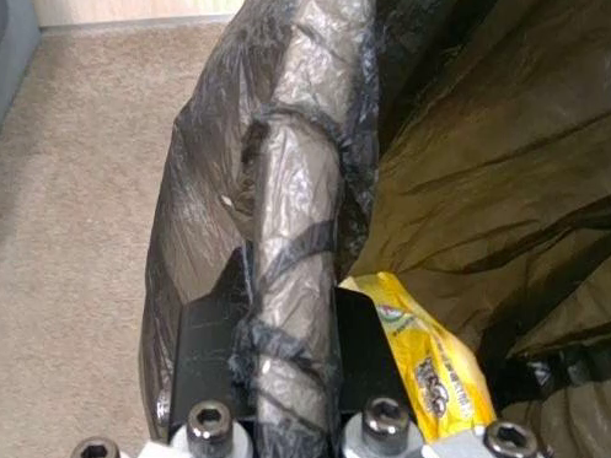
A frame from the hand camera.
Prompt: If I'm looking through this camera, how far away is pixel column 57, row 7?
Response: About 36.1 inches

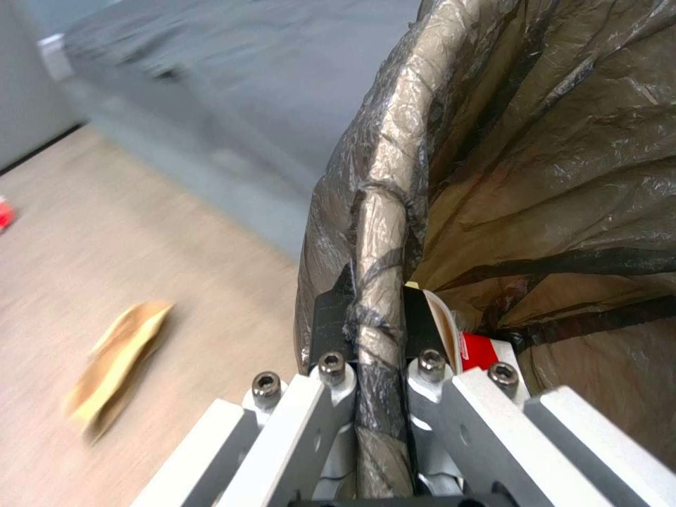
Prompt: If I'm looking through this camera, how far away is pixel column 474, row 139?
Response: About 7.8 inches

